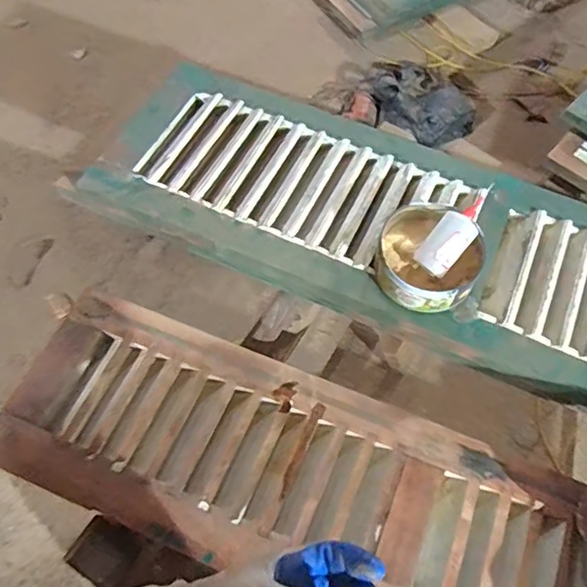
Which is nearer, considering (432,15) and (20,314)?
(20,314)

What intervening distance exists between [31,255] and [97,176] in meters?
1.018

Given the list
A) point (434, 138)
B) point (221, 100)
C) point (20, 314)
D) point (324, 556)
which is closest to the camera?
point (324, 556)

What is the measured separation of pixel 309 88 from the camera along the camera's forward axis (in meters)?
2.463

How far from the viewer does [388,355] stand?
1.457m

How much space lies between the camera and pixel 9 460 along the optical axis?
2.389 feet

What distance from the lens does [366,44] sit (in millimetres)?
2342

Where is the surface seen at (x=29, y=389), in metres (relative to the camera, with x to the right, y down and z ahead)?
(-0.365, 0.134, 0.766)

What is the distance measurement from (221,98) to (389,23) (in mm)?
1615

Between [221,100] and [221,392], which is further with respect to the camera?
[221,100]

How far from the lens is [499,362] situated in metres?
0.758

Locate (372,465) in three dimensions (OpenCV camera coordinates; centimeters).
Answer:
(10.7, 23.2, 72.0)

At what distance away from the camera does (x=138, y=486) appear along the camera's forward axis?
0.707m

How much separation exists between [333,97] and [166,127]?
4.071 feet

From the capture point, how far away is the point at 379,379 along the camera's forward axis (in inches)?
61.26

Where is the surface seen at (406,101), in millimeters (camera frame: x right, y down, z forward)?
(403, -677, 1919)

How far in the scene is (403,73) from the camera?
203.0cm

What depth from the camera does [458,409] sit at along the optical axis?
60.65 inches

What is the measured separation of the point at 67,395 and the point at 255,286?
0.956 meters

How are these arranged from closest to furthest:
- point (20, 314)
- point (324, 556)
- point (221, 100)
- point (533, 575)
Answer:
point (324, 556) → point (533, 575) → point (221, 100) → point (20, 314)

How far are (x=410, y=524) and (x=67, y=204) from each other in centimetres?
156.2

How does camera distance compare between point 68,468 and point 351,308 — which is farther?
point 351,308

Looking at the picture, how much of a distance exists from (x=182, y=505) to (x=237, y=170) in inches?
20.66
